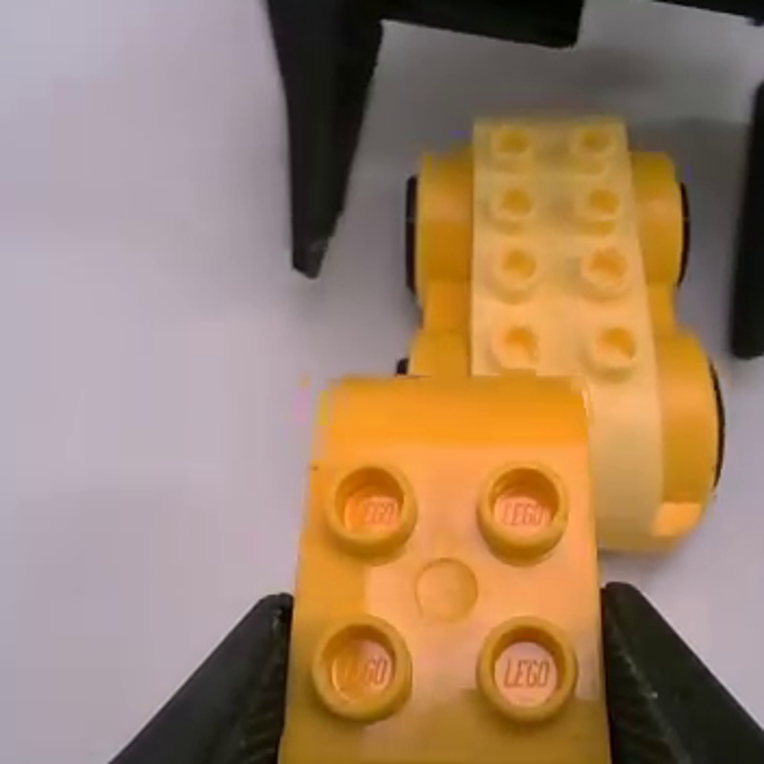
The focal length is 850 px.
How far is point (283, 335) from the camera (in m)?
0.20
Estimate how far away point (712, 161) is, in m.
0.22
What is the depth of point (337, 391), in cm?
10.1
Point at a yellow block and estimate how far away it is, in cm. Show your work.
Position in the image: (443, 678)
Opposite edges: (296, 610), (597, 610)
Span in pixels = 597 − 296 = 301 px
Real span ≈ 3.0 cm
Depth = focal length × real span ÷ span in pixels = 850 × 3.0 ÷ 301 = 8.5 cm
